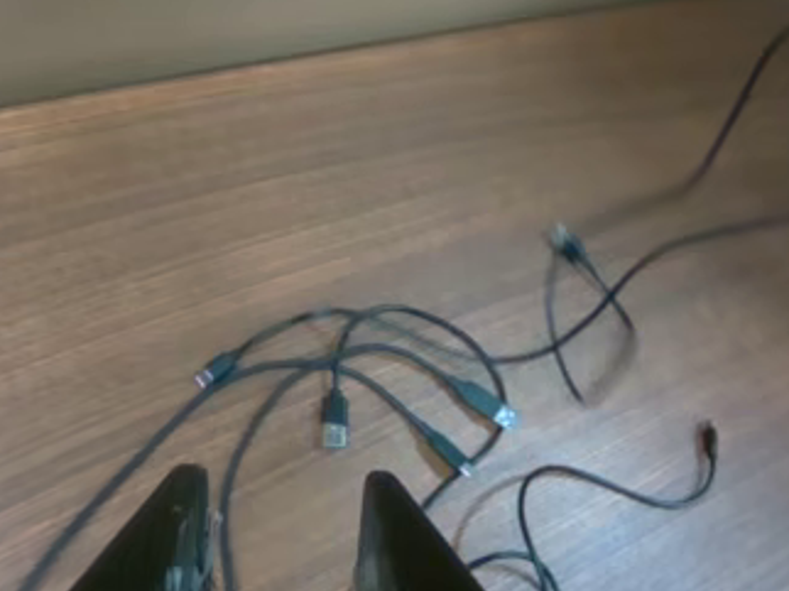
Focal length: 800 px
Prompt: Left or right of the claw is the small plug @ 336,430?
Response: Right.

Prompt: Give the depth of the small plug @ 336,430 relative to the camera. Round it.
Response: 46 cm.

